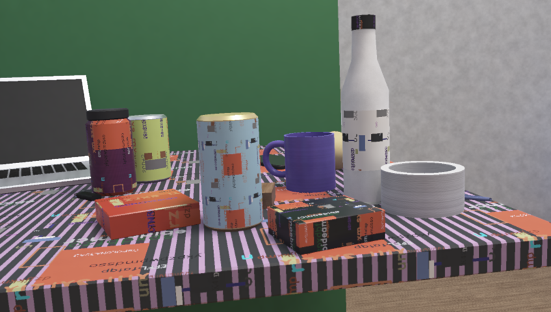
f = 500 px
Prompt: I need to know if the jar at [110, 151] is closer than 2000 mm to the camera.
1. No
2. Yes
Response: 2. Yes

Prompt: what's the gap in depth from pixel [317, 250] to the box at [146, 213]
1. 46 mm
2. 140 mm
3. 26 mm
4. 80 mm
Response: 4. 80 mm

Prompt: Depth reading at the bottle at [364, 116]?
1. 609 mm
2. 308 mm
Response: 1. 609 mm

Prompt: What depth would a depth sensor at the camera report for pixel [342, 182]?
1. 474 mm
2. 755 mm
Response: 2. 755 mm

